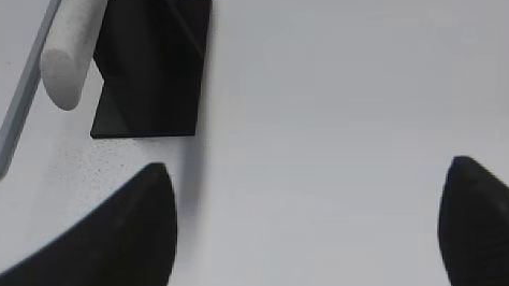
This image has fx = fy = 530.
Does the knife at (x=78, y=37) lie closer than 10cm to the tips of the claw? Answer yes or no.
no
